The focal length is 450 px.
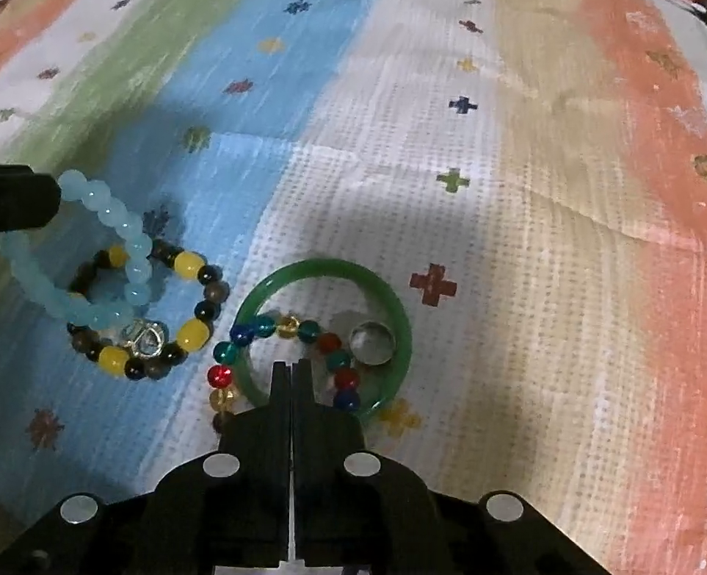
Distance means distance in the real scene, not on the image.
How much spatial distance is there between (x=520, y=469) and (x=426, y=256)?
0.324 feet

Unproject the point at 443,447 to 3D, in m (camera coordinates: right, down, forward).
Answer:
(0.035, 0.060, 0.161)

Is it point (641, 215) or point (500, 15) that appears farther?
point (500, 15)

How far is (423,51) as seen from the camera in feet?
0.912

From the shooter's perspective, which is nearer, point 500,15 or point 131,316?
point 131,316

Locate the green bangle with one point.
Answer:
(390, 319)

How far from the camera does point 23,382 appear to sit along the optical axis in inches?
6.59

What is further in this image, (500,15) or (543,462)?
(500,15)

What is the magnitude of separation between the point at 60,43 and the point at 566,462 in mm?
486

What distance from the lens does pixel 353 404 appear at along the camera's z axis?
0.549ft

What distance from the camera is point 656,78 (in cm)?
28.5

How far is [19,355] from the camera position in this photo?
0.568 ft

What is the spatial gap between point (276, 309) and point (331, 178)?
0.245 ft

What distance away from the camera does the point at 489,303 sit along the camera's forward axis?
18.9cm

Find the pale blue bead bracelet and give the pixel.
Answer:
[107,245]

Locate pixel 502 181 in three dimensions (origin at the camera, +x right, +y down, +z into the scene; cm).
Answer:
(7.7, -5.3, 21.7)

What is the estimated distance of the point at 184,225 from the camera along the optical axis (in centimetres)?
20.9

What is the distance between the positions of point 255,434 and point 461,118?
0.213 metres

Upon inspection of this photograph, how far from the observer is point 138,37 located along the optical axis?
304 mm
